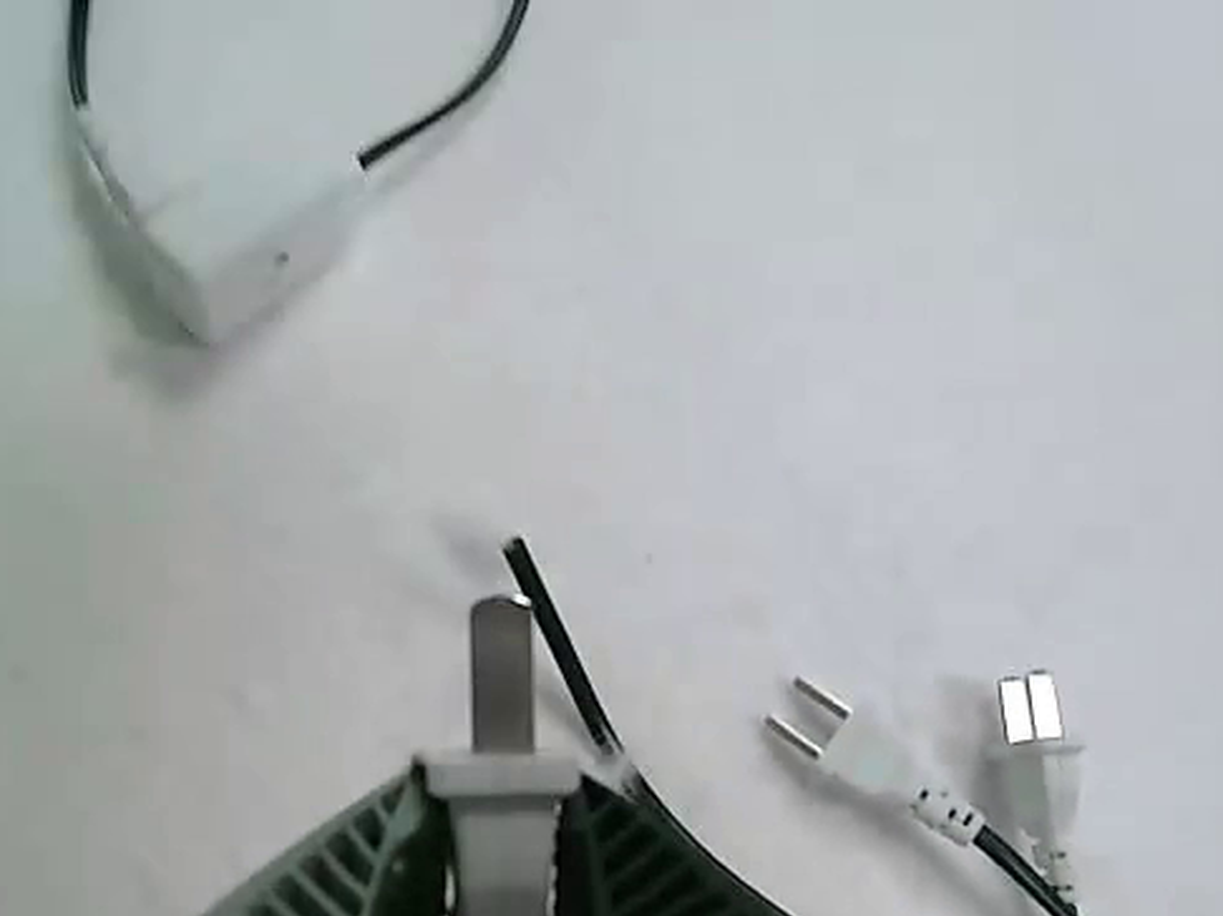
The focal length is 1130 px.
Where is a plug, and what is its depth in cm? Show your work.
Pixel: (864, 756)
Opposite edges: (863, 793), (894, 738)
Span in the image = √((894 − 863)² + (793 − 738)²) = 63 px
Actual span ≈ 1.6 cm
Depth = focal length × actual span / span in the image = 1130 × 1.6 / 63 = 28.7 cm
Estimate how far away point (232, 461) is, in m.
0.290
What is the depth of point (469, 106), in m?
0.328
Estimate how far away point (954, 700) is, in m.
0.292
